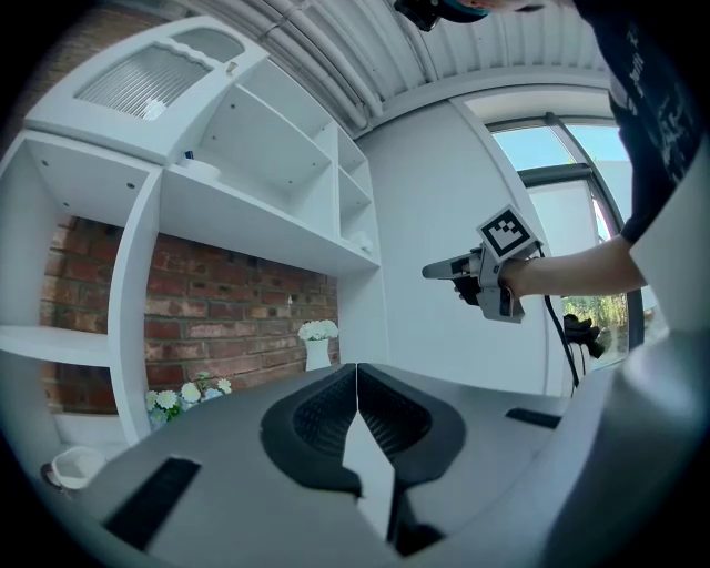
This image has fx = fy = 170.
Input: Tell me the distance from the viewpoint to the spot at pixel [271, 191].
Output: 54.9 cm
Input: So how far away from us is the spot at pixel [348, 178] in this picture?
Output: 58.0 cm
Input: Compared with the spot at pixel [225, 260], is the spot at pixel [462, 143] farther from the camera? Write 1 for yes and 0 for no.
Output: 1
Input: the depth at the spot at pixel [246, 267]?
Output: 51.5 cm
Input: Estimate the camera's range to the spot at pixel [209, 354].
Output: 36.6 cm
Input: I need the actual distance from the spot at pixel [271, 191] to the spot at pixel [462, 143], not the on-screen one.
Output: 122.3 cm
Input: What is the depth value of the spot at pixel [382, 256]?
Output: 102.6 cm
